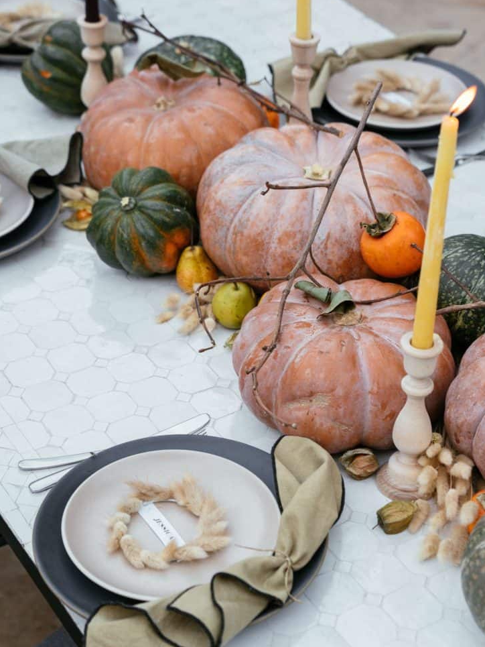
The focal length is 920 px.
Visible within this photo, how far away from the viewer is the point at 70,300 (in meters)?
1.58

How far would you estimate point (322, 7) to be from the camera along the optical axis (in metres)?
2.51

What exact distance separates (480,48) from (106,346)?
366 centimetres

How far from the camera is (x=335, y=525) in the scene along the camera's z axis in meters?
1.15

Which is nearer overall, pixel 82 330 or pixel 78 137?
pixel 82 330

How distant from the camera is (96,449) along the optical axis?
127 cm

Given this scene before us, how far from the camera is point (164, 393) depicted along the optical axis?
1376 millimetres

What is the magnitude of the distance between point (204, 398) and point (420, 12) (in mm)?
4103

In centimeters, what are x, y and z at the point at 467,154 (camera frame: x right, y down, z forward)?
(47, -35, 192)

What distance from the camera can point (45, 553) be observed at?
1.08 metres

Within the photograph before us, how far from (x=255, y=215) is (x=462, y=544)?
610 millimetres

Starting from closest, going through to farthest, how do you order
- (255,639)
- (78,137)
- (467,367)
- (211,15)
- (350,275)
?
(255,639) < (467,367) < (350,275) < (78,137) < (211,15)

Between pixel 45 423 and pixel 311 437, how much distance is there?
0.39m

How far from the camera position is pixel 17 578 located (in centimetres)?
220

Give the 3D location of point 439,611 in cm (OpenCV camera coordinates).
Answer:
(22, 33, 104)

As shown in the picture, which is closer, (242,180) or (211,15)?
(242,180)

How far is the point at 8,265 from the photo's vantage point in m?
1.66

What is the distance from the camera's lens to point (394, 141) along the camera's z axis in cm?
189

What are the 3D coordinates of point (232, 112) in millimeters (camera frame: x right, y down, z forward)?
(-20, -396, 1738)

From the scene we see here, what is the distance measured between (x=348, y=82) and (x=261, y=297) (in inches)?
30.6

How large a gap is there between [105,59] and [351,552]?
1.30 meters

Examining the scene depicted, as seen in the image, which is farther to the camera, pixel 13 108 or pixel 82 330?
pixel 13 108

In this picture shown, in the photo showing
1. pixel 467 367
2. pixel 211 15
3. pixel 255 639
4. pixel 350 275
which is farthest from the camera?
pixel 211 15
